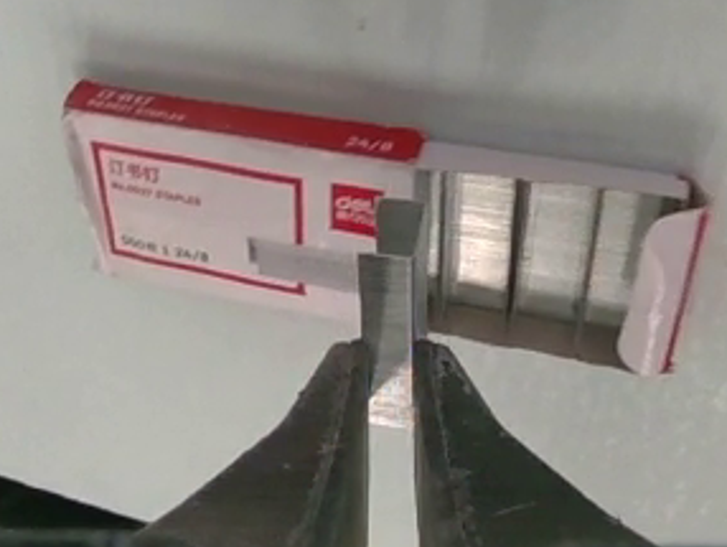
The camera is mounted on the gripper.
How far is point x=575, y=105 from where the picture was taken?
1: 16.3 cm 2: 40.7 cm 3: 25.8 cm 4: 64.4 cm
1: 16.3 cm
the depth at point x=662, y=146?
1: 16.3 cm 2: 26.8 cm 3: 72.1 cm 4: 43.9 cm
1: 16.3 cm
Which of point x=156, y=367 and point x=578, y=382 is at the greater distance from the camera?
1: point x=156, y=367 2: point x=578, y=382
1: point x=156, y=367
